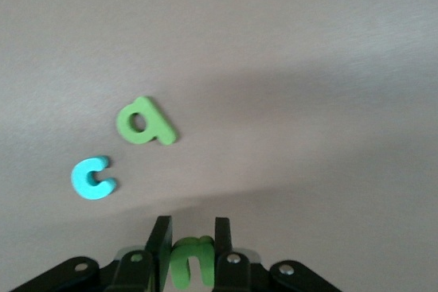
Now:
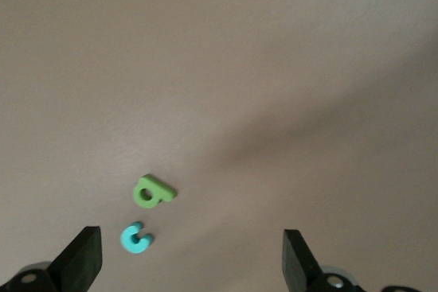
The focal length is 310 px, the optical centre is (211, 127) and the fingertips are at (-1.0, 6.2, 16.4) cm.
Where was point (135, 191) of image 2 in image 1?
[124, 111]
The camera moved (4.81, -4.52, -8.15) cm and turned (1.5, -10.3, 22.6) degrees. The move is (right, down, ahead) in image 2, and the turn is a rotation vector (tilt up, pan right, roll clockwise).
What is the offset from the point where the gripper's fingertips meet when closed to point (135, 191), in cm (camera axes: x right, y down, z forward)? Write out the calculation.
Same point in image 1: (124, 111)
Lens distortion: small
With the camera's turn undone = (124, 111) rotated by (-1.5, 10.3, -22.6) degrees = (183, 142)
Shift in y = 142 - 191 = -49 px
Pixels from centre = 142 - 127 = 15 px
Depth = (focal length * move down - pixels from centre * move ahead) / shift = (310 * (-4.52) - 15 * (-8.15)) / (-49) = (-1401.2 - (-122.25)) / (-49) = -1278.95 / (-49) = 26.1 cm
Right of the camera = (x - centre x) * depth / focal length = (135 - 211) * 26.1 / 310 = -6.4 cm
Down from the camera = (y - centre y) * depth / focal length = (191 - 127) * 26.1 / 310 = 5.4 cm
From the fingertips = (right, down, depth) - fingertips = (-6.4, 5.4, 26.1) - (-1.0, 6.2, 16.4) = (-5.4, -0.8, 9.7) cm
If I closed now, would that point be between the fingertips? no
